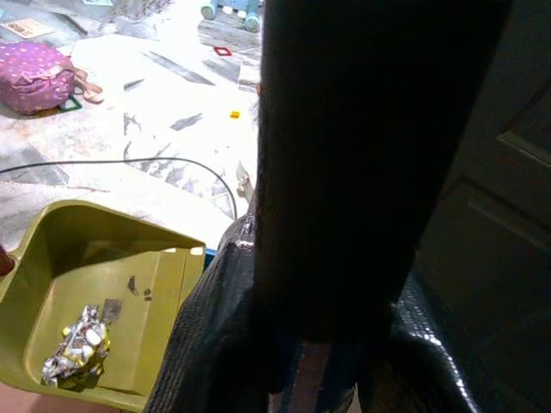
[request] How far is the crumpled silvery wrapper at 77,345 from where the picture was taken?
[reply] about 470 mm
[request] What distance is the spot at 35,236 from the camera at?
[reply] about 460 mm
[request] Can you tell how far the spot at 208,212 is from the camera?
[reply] about 1021 mm
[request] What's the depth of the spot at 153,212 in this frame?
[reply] about 974 mm
